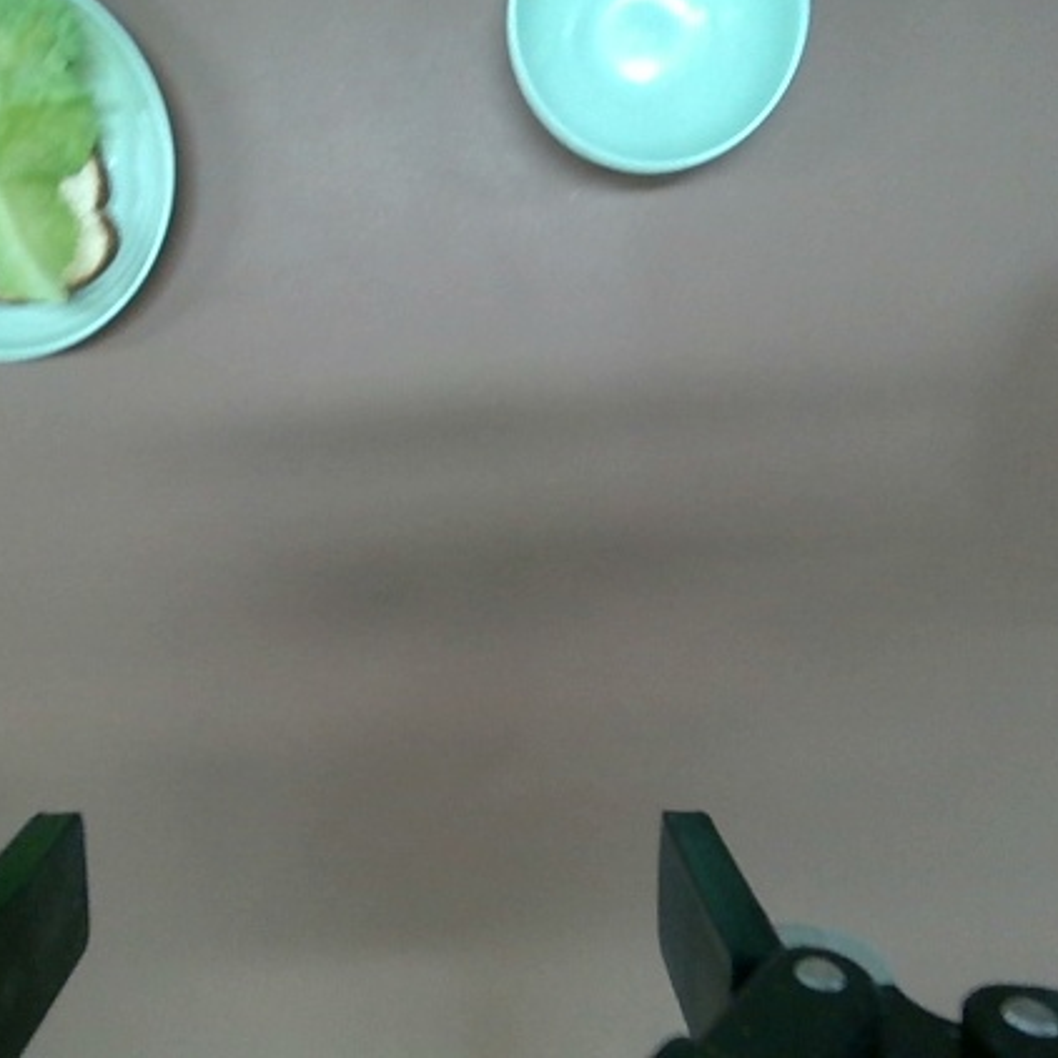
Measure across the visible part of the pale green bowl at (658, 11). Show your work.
True span: about 13.6 cm
Opposite edges: (507, 16), (811, 16)
Span in the image = 811 - 507 = 304 px
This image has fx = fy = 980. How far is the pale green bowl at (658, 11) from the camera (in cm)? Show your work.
Depth = focal length * true span / span in the image = 980 * 13.6 / 304 = 43.8 cm
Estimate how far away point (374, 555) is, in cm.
55.3
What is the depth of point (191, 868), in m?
0.603
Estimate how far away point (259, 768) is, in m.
0.585
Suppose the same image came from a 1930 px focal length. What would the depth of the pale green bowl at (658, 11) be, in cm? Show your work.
Depth = focal length * true span / span in the image = 1930 * 13.6 / 304 = 86.3 cm
